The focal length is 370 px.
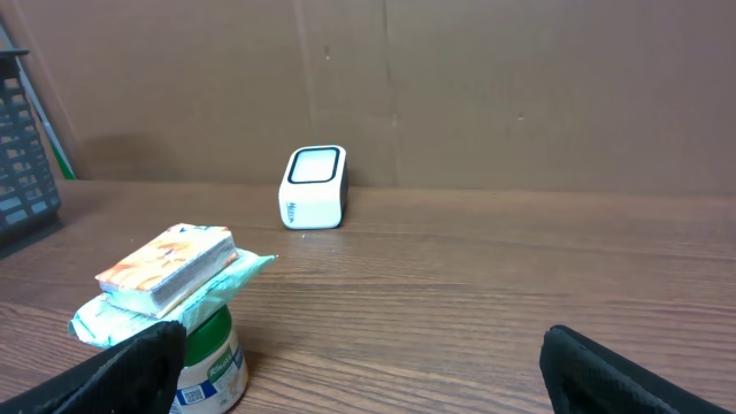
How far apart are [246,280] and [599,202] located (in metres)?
0.50

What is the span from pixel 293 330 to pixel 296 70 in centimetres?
43.8

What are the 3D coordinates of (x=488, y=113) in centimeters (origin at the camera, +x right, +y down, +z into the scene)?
(18.6, -13.9, 55.9)

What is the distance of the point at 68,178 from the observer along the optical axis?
955 mm

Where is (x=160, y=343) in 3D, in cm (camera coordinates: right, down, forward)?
(-4.7, 3.2, 8.5)

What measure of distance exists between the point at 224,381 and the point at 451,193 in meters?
0.44

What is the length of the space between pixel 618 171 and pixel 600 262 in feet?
0.68

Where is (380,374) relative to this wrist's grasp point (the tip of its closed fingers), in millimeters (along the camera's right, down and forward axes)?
(13, 103, 210)

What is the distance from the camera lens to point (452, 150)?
60.0 centimetres

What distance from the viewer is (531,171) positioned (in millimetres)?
577

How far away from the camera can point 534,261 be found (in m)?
0.42

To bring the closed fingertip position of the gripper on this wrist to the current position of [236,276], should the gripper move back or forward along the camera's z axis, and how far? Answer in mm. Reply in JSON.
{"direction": "forward", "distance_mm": 180}

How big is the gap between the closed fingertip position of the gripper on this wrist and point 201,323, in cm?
19.8

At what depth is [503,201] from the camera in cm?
56.1

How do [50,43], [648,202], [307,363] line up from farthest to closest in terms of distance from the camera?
[50,43] → [648,202] → [307,363]

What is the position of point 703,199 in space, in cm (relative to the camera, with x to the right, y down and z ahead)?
(46.6, -0.8, 50.8)

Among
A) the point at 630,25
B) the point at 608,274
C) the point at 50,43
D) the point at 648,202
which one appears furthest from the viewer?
the point at 50,43

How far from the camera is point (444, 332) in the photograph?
338 millimetres

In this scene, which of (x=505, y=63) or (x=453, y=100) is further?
(x=453, y=100)

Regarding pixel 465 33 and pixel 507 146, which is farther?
pixel 507 146

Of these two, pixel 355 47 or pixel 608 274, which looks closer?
pixel 608 274

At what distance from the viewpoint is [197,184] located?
77.3 centimetres

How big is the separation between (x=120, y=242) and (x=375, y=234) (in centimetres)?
39.5

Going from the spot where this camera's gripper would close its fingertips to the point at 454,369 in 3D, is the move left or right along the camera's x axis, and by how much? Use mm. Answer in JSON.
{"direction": "right", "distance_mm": 73}

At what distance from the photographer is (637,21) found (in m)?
0.46

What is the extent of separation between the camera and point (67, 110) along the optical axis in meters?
0.86

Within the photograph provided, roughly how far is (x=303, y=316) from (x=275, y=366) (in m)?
0.06
